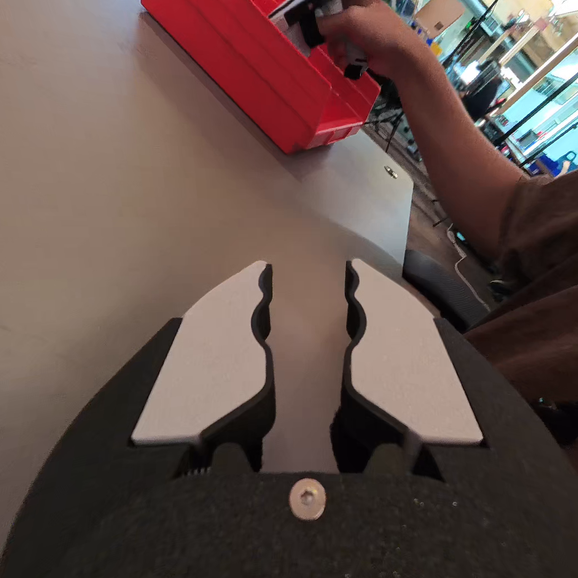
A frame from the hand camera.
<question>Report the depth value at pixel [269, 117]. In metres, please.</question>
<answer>Close to 0.387 metres.</answer>
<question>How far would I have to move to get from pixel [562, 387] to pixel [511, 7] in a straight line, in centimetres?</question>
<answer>About 699.6 centimetres, straight-line.</answer>
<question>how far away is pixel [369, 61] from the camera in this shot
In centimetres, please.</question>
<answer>Approximately 40.1 centimetres.</answer>
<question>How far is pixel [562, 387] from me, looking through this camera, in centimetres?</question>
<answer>Somewhere near 23.7 centimetres.</answer>
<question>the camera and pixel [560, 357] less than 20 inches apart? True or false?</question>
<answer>True.</answer>
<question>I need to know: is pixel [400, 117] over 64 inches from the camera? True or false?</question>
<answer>True.</answer>
